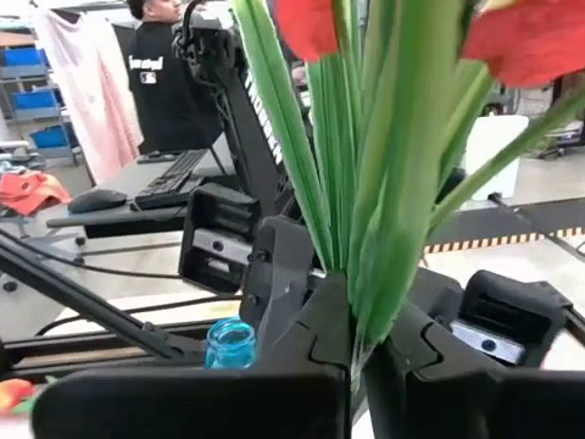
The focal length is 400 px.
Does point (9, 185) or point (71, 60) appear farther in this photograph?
point (71, 60)

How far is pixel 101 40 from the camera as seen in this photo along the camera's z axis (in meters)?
3.76

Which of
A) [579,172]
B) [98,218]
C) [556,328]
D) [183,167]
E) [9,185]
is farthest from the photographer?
[579,172]

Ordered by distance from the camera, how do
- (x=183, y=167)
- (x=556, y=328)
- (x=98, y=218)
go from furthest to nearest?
(x=183, y=167), (x=98, y=218), (x=556, y=328)

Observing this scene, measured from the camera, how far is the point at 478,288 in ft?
0.55

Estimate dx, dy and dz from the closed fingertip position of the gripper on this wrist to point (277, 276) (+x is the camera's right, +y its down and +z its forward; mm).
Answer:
(-24, 4, 61)

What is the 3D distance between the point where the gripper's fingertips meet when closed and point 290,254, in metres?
0.07

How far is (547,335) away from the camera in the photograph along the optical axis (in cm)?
15.9

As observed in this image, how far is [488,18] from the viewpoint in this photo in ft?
0.21

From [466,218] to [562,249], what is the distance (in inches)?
28.83

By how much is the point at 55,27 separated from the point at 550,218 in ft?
14.23

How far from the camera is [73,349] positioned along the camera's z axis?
544mm

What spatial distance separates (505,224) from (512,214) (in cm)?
21.1

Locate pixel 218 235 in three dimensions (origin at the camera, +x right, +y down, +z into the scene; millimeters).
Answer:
(-37, 8, 201)

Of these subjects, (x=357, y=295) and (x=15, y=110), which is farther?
(x=15, y=110)

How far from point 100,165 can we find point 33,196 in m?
1.25

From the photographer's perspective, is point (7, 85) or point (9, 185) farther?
point (7, 85)

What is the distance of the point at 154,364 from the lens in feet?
1.62

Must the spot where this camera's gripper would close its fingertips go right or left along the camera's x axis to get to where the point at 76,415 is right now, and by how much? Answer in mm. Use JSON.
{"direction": "left", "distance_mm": 37}

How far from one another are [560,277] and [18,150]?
339.0cm

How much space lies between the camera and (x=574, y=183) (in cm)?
335.6

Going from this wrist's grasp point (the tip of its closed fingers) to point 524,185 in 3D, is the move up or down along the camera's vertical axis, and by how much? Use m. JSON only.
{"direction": "up", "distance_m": 0.324}

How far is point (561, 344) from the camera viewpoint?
0.46 m

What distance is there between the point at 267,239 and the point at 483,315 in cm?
10.3

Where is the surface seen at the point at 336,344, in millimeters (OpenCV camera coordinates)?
(8, 21, 66)

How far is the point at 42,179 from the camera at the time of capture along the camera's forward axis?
2720mm

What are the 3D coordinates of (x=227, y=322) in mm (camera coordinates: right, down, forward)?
(-60, 96, 373)
